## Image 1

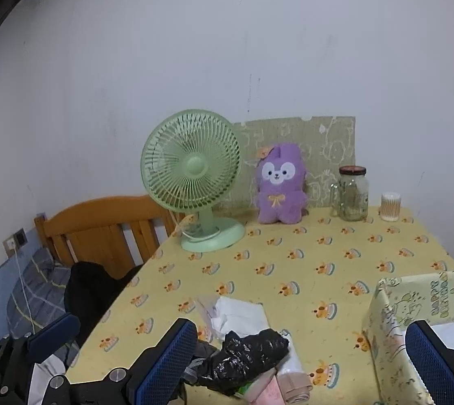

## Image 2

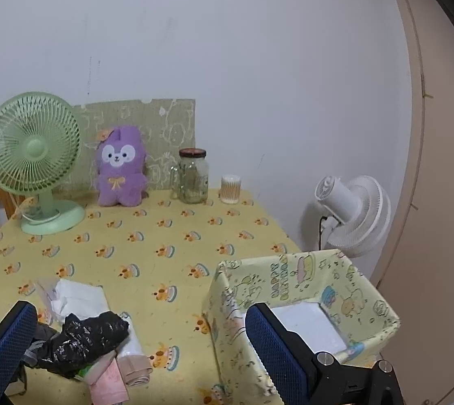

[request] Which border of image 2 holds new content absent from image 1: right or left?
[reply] Right
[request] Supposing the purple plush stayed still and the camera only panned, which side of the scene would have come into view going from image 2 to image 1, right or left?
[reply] Left
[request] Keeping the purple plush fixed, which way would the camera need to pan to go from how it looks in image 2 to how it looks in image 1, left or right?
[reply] Left
